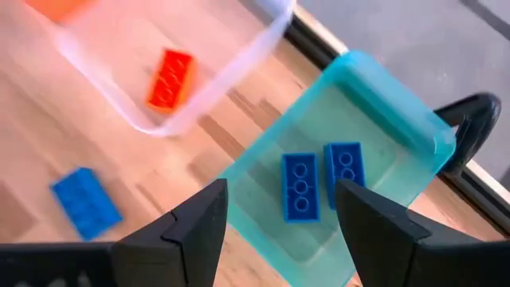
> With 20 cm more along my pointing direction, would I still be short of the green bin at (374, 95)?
nope
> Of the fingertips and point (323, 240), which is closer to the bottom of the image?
point (323, 240)
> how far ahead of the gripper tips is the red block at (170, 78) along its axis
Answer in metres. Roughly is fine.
roughly 0.18 m
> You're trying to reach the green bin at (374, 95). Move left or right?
right
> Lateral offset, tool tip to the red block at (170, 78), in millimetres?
left 103 mm
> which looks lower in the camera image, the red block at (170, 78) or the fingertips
the fingertips
